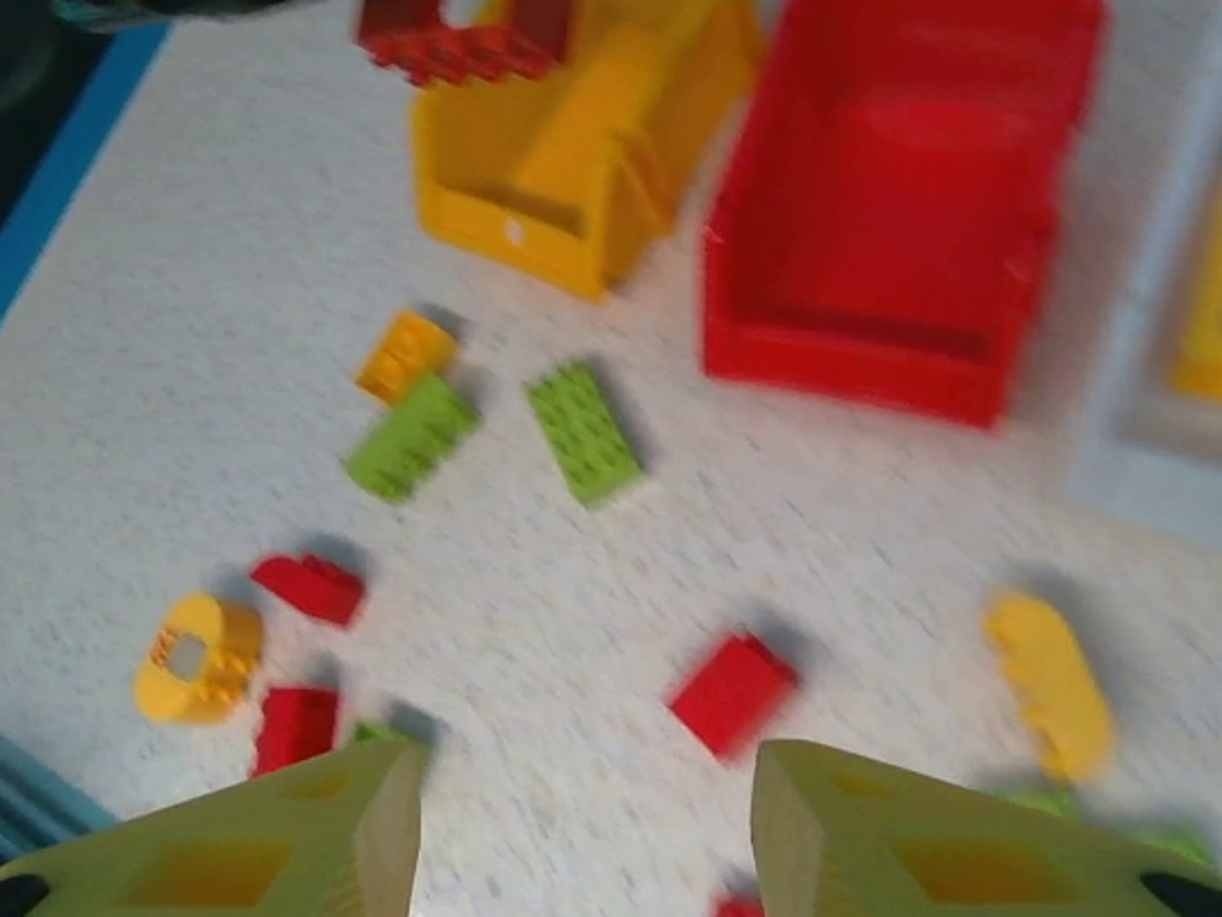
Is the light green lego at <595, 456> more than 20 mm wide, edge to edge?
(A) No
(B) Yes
B

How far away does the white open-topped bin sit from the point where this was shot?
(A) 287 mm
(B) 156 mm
A

